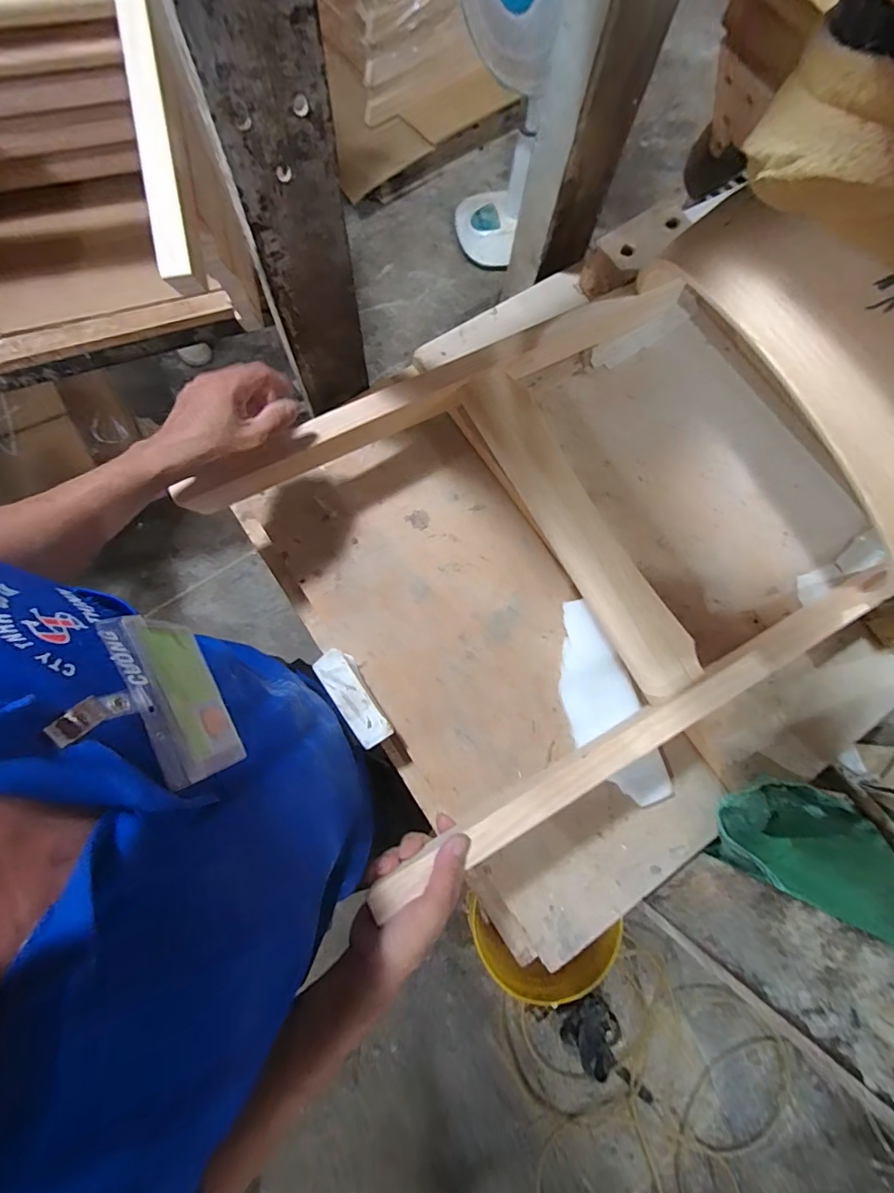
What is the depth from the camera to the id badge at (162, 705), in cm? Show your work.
Edge pixels: (83, 700), (243, 760)
True size parallel to the image plane ≈ 9.6 cm
Size in the image = sqrt((243 - 83)^2 + (760 - 700)^2) = 171 px
Focal length ≈ 490 px
Distance = focal length * true size / size in the image = 490 * 9.6 / 171 = 27.5 cm
